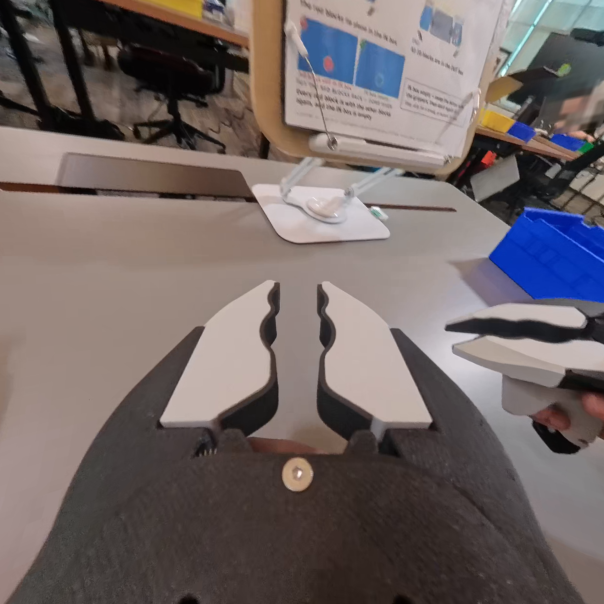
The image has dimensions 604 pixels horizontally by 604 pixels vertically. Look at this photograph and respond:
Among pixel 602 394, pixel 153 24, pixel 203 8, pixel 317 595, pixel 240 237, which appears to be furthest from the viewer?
pixel 203 8

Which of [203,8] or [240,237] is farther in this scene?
[203,8]

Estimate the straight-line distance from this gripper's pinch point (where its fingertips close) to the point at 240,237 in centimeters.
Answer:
23.5

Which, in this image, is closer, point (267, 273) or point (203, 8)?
point (267, 273)

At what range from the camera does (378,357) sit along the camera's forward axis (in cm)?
8.2

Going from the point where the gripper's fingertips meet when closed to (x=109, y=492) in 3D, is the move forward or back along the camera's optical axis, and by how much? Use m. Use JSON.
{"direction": "back", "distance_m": 0.094}

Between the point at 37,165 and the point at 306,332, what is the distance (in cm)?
41.7

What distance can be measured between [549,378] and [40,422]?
321mm

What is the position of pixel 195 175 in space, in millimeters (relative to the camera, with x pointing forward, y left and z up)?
(427, 179, 214)

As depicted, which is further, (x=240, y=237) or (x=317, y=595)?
(x=240, y=237)

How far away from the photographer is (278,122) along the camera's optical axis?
0.246 m

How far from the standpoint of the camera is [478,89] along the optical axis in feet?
1.099

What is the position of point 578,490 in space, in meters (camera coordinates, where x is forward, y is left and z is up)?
(0.233, -0.254, -0.173)

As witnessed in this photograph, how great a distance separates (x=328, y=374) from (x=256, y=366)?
0.022 meters

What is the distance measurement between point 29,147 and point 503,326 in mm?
607

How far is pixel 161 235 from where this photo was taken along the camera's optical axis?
0.310 metres

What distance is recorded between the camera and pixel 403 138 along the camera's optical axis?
309 millimetres

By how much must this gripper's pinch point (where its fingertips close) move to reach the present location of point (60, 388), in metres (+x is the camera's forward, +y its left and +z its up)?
(0.037, 0.171, -0.071)

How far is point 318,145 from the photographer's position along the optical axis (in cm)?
26.4

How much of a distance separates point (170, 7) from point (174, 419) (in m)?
1.727

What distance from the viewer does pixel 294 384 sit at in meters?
0.229

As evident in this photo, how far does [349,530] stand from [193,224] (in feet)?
1.194

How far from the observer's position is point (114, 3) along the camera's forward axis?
3.143ft

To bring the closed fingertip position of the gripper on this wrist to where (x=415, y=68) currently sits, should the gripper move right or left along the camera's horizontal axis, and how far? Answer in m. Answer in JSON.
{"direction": "right", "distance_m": 0.128}

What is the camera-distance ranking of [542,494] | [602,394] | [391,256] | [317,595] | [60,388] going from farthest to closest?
[391,256]
[542,494]
[60,388]
[602,394]
[317,595]

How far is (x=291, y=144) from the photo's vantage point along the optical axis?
26.4 centimetres

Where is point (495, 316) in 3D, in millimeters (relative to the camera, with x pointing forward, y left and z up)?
(191, -145, -11)
